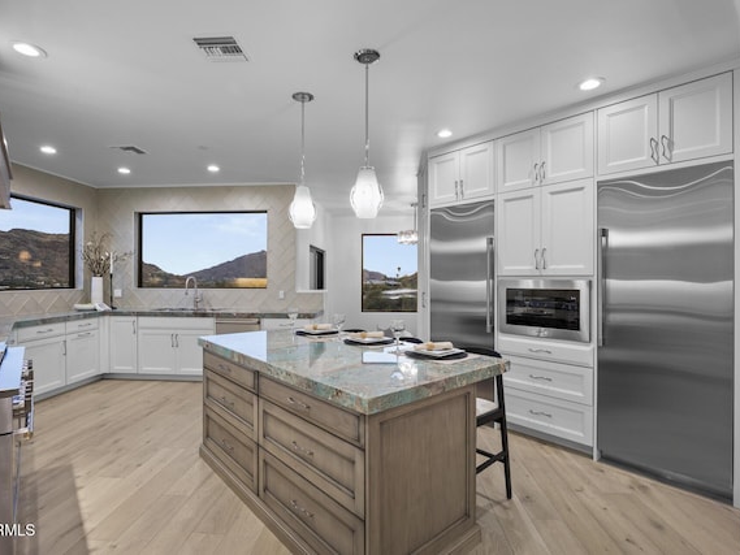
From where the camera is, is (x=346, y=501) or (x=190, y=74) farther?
(x=190, y=74)

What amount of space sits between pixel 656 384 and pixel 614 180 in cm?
139

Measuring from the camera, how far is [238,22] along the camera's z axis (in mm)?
2138

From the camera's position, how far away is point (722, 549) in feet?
6.83

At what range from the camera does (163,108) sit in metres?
3.18

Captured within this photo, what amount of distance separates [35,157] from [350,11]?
417 cm

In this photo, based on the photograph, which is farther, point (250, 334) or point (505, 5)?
point (250, 334)

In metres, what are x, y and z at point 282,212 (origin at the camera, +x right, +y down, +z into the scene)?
(-1.20, -0.89, 5.73)

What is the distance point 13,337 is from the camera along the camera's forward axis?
3.71m

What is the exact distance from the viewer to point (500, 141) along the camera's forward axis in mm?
3632

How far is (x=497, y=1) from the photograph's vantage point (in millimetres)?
2015

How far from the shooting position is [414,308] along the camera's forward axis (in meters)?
8.67

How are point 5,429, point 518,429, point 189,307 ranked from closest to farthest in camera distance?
point 5,429, point 518,429, point 189,307

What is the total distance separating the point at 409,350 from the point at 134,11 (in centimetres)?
217

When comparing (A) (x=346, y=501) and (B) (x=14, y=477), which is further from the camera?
(B) (x=14, y=477)

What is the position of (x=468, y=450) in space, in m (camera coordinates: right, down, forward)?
(0.46, 0.81, 1.98)

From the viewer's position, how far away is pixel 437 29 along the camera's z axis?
2229 mm

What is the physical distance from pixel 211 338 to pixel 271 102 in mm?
1775

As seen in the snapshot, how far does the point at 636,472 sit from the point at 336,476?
2.33m

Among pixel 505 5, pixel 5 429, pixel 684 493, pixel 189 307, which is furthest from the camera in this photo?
pixel 189 307

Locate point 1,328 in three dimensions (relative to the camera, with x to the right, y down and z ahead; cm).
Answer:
(-291, 40, 323)

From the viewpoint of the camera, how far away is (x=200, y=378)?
5151 mm

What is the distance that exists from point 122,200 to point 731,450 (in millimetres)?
6761
